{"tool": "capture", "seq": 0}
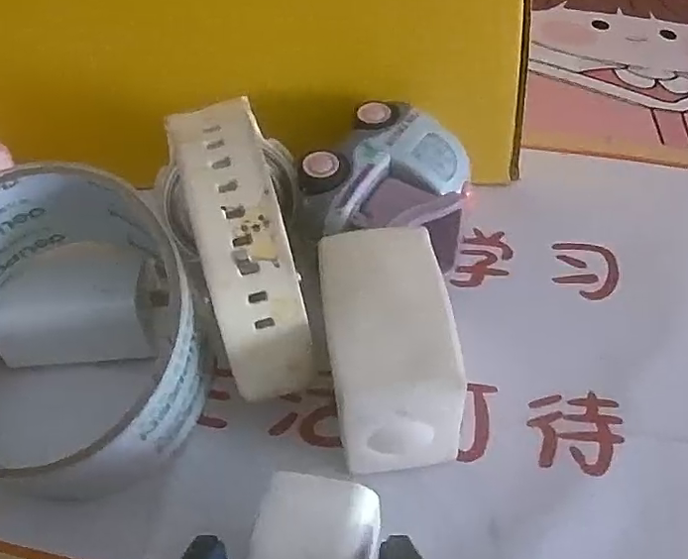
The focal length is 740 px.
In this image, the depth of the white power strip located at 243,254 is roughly 169 millimeters.
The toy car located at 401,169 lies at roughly 213 millimeters from the camera.
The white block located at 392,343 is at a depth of 168 millimeters.
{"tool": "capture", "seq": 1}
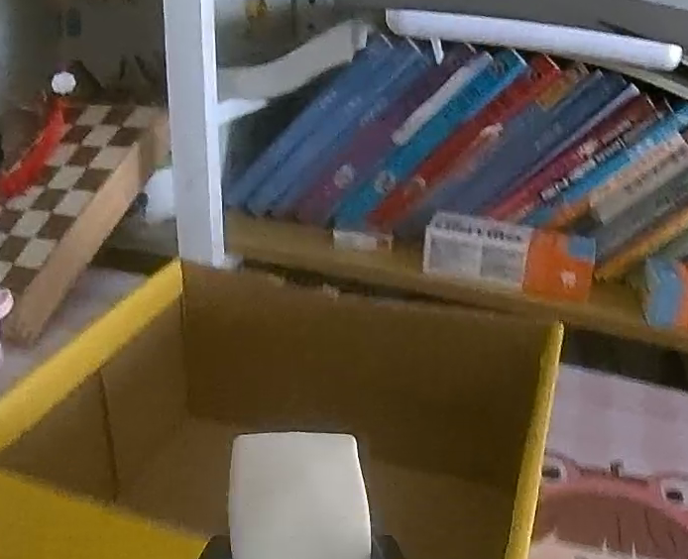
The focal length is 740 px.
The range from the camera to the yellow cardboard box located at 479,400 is 418 millimeters.
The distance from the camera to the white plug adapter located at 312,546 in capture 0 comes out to 134 millimeters.
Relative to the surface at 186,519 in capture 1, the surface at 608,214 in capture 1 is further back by 217 millimeters.
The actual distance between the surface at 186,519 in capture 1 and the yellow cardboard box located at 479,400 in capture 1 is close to 183 millimeters.
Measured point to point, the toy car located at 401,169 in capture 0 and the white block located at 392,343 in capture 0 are 65 millimeters apart.
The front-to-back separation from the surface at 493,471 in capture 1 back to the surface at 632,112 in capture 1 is 142 millimeters.
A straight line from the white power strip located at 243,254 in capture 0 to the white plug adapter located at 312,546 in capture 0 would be 68 millimeters long.
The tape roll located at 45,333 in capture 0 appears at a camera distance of 204 millimeters.
